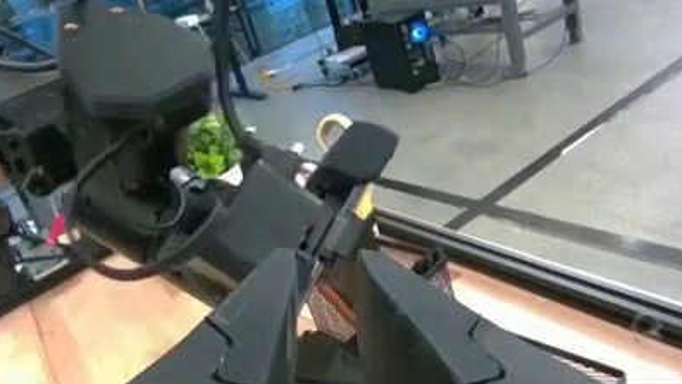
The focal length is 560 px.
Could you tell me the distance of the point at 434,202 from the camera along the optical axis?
234.0 centimetres

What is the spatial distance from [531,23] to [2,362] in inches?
134.03

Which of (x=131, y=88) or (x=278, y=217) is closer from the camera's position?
(x=131, y=88)

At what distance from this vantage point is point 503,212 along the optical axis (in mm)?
2141

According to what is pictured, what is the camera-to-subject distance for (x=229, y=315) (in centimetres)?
7.5

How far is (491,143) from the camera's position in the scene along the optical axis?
268.5 cm

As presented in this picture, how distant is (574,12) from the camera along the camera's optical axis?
350.0 cm

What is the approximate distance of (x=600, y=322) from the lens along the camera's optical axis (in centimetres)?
42.4

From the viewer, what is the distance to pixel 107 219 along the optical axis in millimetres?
273

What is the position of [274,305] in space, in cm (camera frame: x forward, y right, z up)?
(8.0, -1.0, -1.6)

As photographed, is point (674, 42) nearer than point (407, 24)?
Yes

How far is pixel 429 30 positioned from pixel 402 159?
1.17 metres

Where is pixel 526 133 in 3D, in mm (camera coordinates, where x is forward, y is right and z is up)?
(2668, 838, 271)

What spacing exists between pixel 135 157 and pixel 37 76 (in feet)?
0.52

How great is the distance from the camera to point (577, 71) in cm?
313.3

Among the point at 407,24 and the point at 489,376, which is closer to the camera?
the point at 489,376

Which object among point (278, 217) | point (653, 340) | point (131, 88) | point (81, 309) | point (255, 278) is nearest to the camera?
point (255, 278)

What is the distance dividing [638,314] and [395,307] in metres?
0.38

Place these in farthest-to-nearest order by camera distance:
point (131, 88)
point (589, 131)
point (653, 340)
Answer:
point (589, 131), point (653, 340), point (131, 88)

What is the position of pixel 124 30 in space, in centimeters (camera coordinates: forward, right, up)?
(24.3, -9.8, 7.3)

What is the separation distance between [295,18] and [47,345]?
4.76 meters

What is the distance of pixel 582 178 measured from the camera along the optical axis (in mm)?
2193

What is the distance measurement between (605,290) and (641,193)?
1.78 meters
